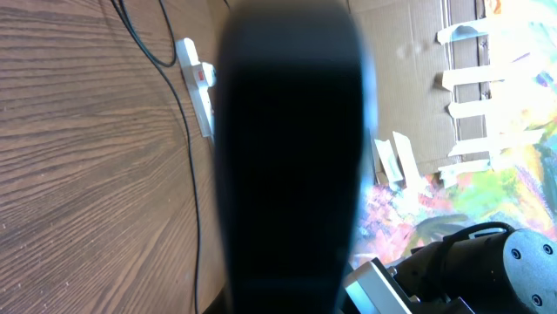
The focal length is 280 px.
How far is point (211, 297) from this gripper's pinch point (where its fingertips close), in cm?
46.2

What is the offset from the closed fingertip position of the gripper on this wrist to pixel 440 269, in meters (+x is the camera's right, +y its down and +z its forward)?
(0.131, 0.056, 0.130)

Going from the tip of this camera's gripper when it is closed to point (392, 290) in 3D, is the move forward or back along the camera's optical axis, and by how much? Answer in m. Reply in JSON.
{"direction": "forward", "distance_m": 0.065}

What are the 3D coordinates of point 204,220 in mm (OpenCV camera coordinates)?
(-141, 118, 535)

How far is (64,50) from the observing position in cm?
28.3

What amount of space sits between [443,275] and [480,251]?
3.8cm

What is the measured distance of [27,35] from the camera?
0.25 m

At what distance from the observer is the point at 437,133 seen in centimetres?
102.5

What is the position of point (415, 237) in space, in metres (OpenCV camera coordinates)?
(0.558, 0.327, 1.151)

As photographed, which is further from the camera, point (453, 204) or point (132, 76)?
point (453, 204)

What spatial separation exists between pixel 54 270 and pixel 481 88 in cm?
119.8

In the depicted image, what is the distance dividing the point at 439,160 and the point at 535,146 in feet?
1.10

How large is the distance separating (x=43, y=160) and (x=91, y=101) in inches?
3.69

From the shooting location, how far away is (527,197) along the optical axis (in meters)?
1.07

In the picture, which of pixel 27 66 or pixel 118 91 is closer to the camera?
pixel 27 66

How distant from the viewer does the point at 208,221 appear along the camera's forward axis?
548 mm

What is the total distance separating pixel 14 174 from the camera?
209mm

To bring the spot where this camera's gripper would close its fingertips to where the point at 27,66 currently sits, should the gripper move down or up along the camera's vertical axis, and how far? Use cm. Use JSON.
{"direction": "up", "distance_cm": 11.1}

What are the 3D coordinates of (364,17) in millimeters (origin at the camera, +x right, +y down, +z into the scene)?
(278, -456, 918)

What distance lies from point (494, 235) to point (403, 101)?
0.89 m

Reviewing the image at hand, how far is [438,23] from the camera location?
913 millimetres

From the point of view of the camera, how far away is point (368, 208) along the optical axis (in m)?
1.12

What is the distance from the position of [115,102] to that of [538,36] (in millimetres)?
1236

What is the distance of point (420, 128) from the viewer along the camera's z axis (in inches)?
40.31

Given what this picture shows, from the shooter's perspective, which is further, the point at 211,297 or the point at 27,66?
the point at 211,297

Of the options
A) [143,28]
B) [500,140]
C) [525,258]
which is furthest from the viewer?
[500,140]

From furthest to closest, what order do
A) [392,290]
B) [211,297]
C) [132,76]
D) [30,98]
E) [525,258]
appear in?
[211,297] > [132,76] > [30,98] > [525,258] > [392,290]
